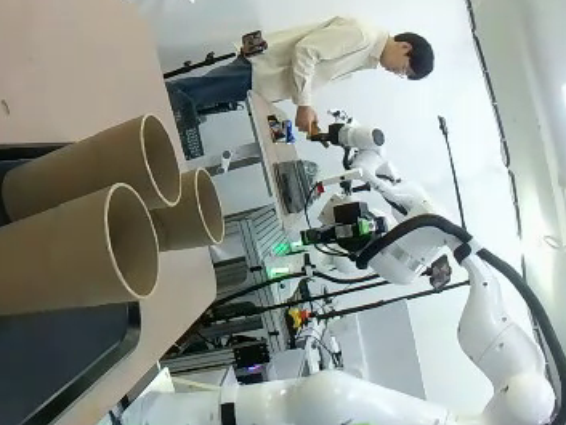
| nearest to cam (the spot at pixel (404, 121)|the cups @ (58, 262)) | The cups @ (58, 262) |
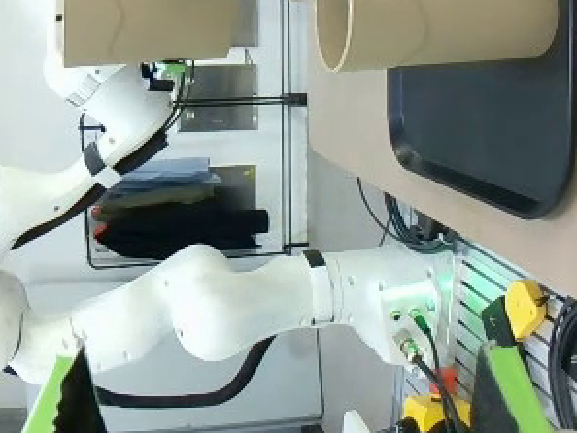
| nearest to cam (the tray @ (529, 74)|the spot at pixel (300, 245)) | The tray @ (529, 74) |
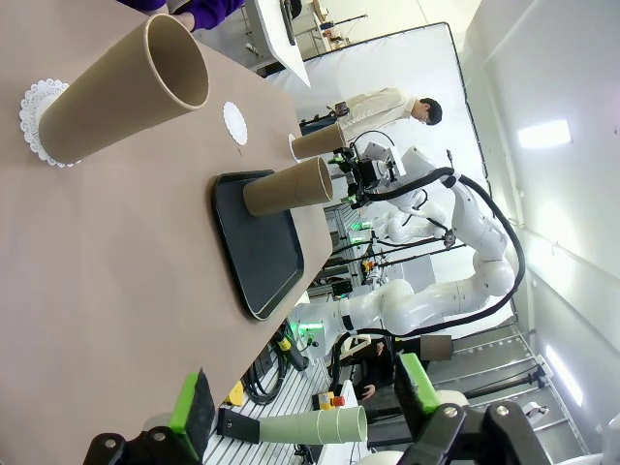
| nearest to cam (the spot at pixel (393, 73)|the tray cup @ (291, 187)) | The tray cup @ (291, 187) |
